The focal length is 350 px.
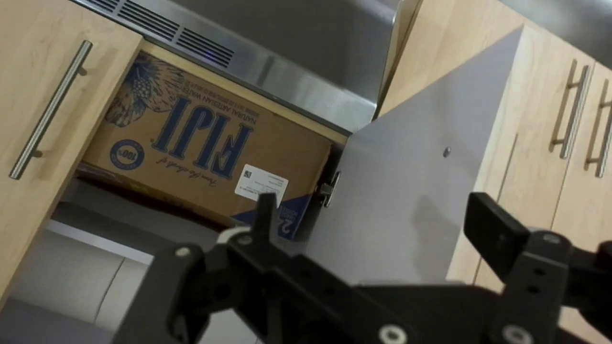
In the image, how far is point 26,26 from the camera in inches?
19.20

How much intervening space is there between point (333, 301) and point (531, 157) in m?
0.794

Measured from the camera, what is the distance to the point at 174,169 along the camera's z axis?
0.543m

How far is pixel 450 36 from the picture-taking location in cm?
70.2

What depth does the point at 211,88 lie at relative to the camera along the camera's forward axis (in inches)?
22.24

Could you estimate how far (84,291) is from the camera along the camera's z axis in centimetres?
60.6

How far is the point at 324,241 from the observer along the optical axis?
494 millimetres

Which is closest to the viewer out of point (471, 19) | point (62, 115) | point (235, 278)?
point (235, 278)

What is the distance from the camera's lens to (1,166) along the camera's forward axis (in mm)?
463

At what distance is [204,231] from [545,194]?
27.84 inches

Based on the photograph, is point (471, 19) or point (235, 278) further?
point (471, 19)

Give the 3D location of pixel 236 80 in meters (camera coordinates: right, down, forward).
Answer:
(-0.118, -0.151, 0.574)

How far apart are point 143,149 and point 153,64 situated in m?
0.135

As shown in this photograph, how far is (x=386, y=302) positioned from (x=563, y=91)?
0.893 meters

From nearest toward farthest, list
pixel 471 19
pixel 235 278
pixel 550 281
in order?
pixel 550 281 < pixel 235 278 < pixel 471 19

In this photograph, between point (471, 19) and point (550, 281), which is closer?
point (550, 281)

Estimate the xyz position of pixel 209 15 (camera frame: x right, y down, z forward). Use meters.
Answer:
(-0.156, -0.250, 0.556)

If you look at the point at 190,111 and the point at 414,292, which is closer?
the point at 414,292

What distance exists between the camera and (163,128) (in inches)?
21.35

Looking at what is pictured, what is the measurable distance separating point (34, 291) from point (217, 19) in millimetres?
544

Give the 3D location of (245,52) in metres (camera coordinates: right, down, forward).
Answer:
(-0.103, -0.199, 0.578)

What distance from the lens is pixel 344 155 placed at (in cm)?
59.0
